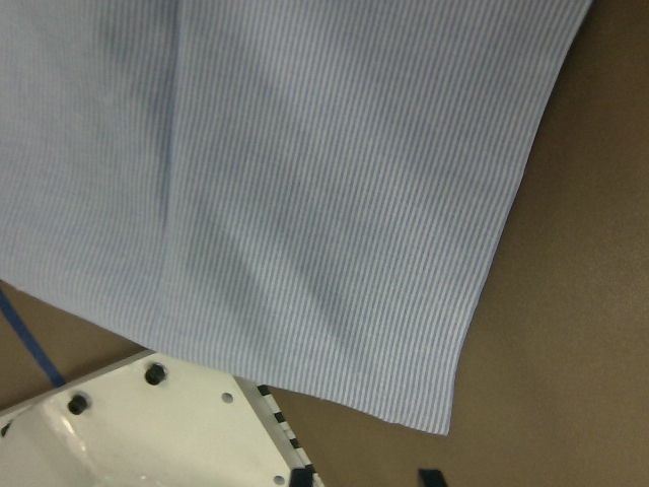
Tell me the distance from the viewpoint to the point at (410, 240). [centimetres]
Approx. 22.0 centimetres
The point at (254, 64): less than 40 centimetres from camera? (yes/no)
Yes
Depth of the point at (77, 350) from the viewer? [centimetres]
Approx. 28.8 centimetres
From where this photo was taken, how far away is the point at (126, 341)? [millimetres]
Approx. 277 millimetres
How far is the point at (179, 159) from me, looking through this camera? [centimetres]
Approx. 22.8 centimetres
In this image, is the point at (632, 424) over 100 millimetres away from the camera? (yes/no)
Yes
